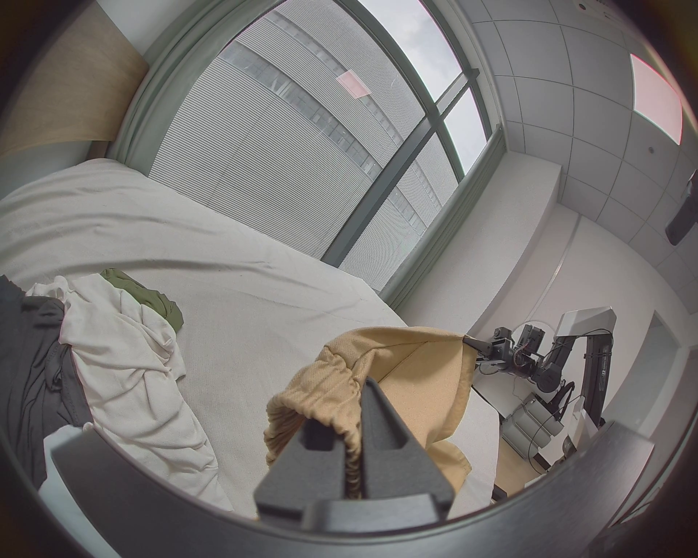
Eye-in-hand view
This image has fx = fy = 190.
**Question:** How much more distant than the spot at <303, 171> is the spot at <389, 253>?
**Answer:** 69.8 centimeters

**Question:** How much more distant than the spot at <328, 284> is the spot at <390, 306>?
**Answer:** 106.2 centimeters

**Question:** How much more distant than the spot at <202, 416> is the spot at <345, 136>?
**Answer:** 95.1 centimeters

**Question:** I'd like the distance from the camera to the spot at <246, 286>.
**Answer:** 47.8 centimeters

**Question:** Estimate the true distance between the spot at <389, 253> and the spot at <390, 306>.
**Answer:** 59.1 centimeters

